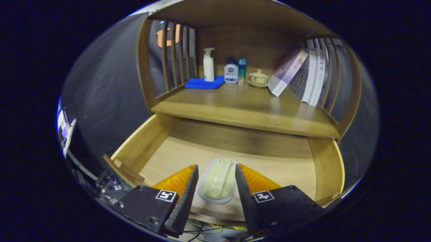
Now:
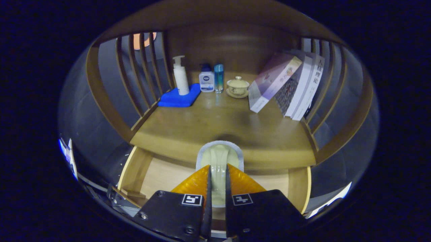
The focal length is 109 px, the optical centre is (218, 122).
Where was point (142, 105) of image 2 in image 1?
[172, 81]
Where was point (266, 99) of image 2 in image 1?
[285, 83]
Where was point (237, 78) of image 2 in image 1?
[258, 70]
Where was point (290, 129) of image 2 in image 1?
[308, 112]
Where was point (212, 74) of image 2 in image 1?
[236, 66]
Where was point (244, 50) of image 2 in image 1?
[263, 49]
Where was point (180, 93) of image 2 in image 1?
[206, 80]
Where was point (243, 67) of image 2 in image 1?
[263, 63]
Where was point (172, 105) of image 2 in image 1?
[199, 86]
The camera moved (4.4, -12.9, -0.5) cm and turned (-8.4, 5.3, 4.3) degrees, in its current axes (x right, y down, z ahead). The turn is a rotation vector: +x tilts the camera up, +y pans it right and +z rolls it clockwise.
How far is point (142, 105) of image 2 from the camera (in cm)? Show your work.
Match in image 1: (172, 81)
Lens distortion: too large to triangulate
Depth: about 29.2 cm
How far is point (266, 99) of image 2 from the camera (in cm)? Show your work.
Match in image 1: (285, 83)
Lens distortion: too large to triangulate
Depth: about 28.6 cm
